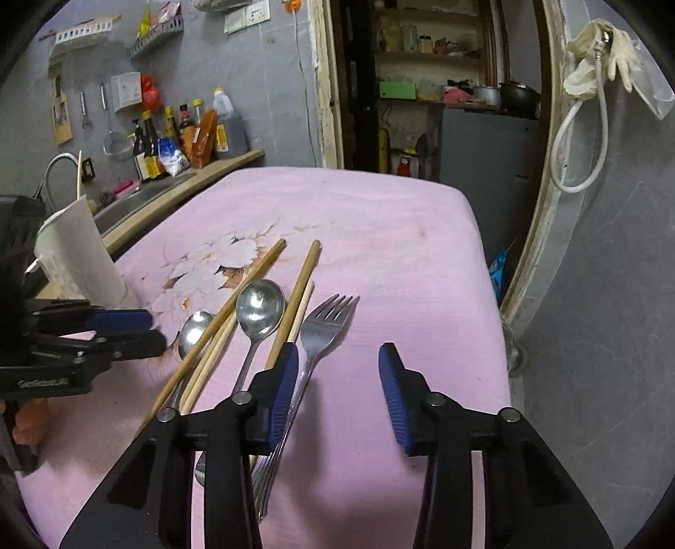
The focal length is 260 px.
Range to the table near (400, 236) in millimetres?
260 mm
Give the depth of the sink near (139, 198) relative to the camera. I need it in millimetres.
690 mm
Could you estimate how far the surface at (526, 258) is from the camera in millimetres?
748 mm
